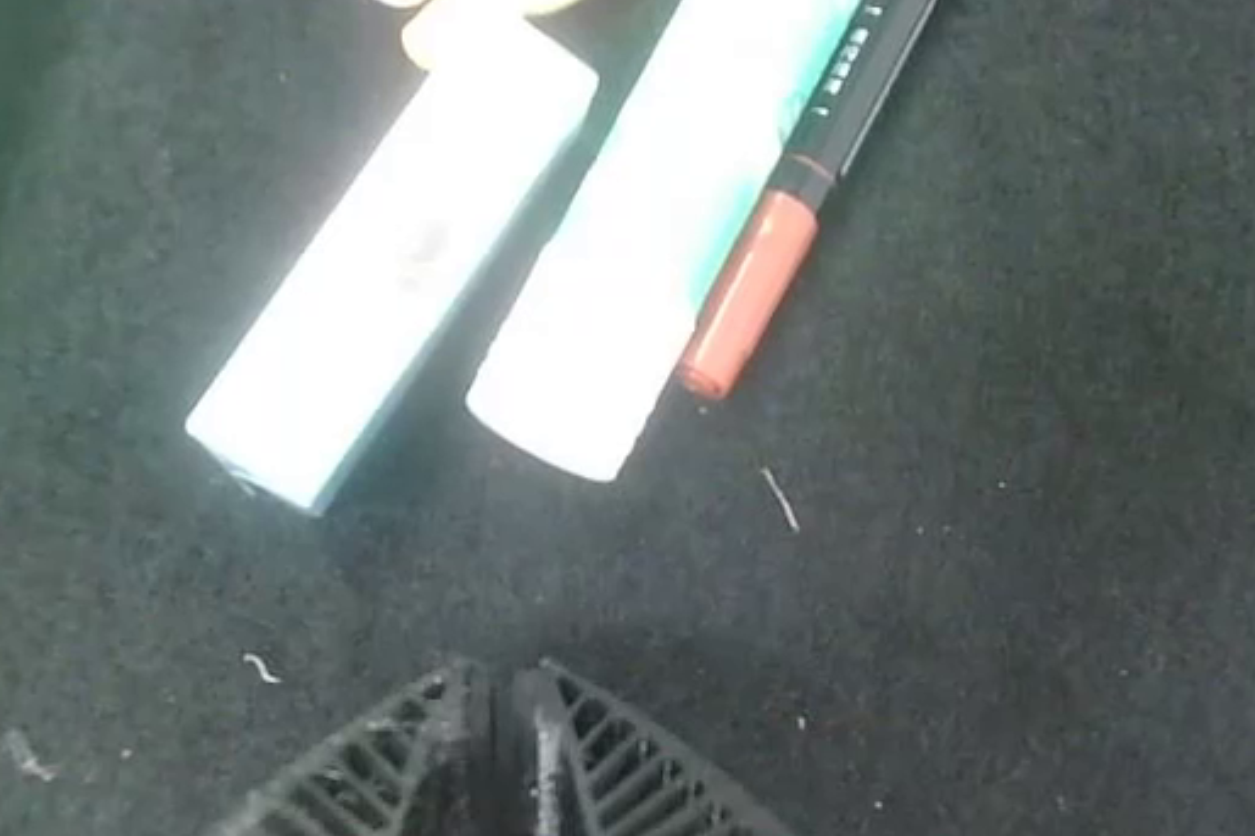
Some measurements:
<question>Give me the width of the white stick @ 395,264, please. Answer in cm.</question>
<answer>1.7 cm.</answer>
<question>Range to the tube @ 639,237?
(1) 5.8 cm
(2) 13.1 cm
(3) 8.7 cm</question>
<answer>2</answer>
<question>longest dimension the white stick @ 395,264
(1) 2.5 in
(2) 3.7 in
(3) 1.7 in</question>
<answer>1</answer>
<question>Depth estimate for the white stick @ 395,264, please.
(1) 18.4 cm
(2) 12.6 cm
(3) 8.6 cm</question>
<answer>2</answer>
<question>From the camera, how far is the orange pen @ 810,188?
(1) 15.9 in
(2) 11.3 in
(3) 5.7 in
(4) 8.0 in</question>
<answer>3</answer>
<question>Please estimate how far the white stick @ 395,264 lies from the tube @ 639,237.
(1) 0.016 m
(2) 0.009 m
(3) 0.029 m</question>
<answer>3</answer>
